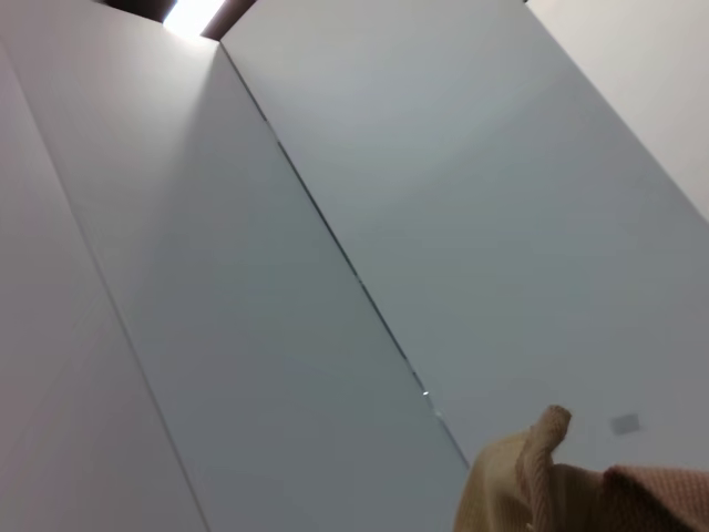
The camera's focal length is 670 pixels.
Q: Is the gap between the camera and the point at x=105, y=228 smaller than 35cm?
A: no
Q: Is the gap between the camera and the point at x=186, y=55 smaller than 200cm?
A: yes
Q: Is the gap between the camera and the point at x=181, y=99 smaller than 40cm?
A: no
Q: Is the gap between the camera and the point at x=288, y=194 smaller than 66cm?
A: no
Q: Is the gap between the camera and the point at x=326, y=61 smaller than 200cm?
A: yes
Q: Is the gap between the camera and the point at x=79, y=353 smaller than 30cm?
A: no
